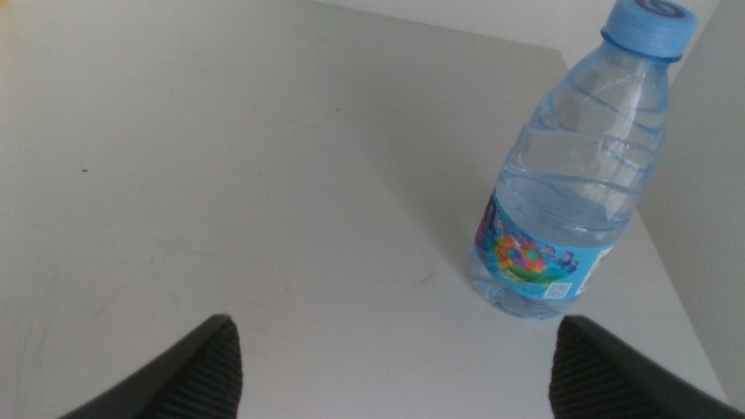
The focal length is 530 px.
How far off are the gripper fingertips from the blue cap, in mm? About 159mm
Estimate how far from the lens the bottle is. I need it in mm. About 229mm
Work out how far left or right the bottle is from the claw. I need it in mm. 83mm right
